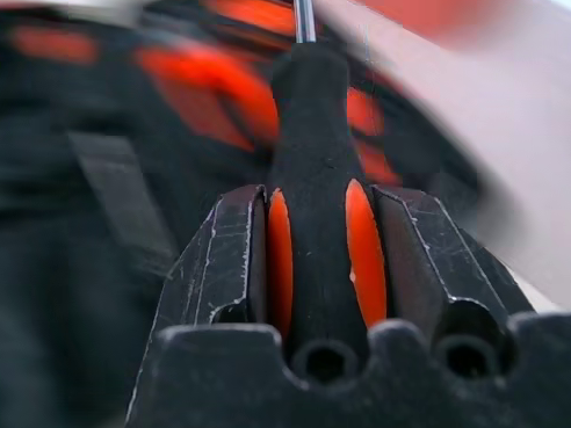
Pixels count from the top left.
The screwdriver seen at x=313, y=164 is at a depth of 10.6 centimetres.
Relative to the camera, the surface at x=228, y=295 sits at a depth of 6.3 centimetres.
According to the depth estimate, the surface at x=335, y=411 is 5.2 centimetres from the camera.
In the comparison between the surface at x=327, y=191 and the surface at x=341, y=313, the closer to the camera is the surface at x=341, y=313.
